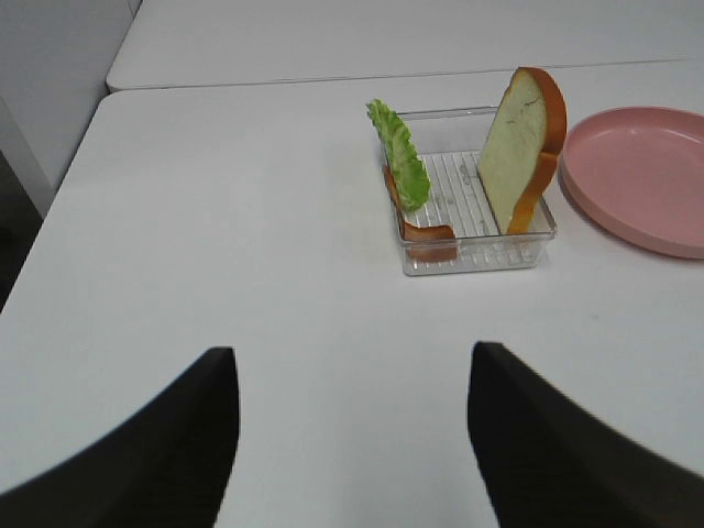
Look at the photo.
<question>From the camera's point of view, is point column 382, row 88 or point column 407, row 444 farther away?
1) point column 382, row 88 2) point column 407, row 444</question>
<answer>1) point column 382, row 88</answer>
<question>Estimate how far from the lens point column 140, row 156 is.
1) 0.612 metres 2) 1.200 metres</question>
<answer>1) 0.612 metres</answer>
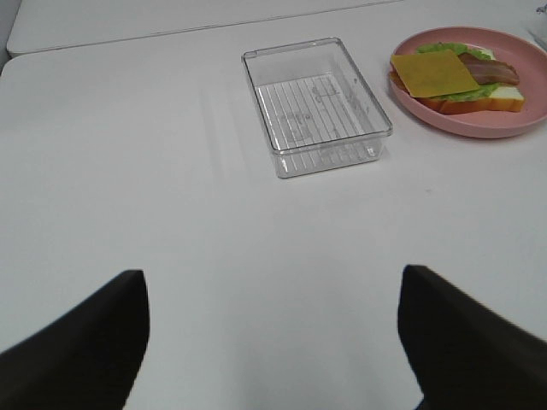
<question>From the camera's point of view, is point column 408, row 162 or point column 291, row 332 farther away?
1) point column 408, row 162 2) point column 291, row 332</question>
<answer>1) point column 408, row 162</answer>
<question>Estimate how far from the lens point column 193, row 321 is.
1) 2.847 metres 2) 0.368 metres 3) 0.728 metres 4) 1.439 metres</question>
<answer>2) 0.368 metres</answer>
